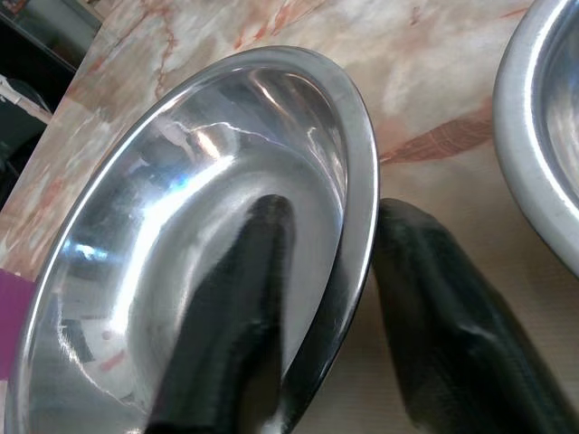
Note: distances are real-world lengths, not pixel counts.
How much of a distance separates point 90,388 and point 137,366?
20mm

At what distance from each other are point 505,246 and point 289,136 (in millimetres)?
92

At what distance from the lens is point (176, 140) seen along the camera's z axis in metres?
0.181

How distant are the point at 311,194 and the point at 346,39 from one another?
0.105m

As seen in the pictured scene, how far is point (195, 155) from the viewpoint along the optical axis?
18.4 centimetres

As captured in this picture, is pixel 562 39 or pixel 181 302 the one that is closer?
pixel 562 39

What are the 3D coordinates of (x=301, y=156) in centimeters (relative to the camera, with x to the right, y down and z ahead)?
(0.5, -2.4, 15.2)

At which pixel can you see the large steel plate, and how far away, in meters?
[208,243], 0.176 meters

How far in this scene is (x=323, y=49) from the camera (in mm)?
207

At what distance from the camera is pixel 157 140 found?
181mm

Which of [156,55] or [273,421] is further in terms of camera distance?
[156,55]

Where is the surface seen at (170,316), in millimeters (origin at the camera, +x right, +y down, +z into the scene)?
(-55, 47, 168)

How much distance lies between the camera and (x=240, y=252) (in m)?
0.073

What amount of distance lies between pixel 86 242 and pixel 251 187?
0.091m

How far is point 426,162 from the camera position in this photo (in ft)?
0.424

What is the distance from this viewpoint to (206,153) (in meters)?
0.183

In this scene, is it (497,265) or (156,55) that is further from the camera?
(156,55)

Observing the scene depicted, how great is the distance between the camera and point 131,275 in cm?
18.7
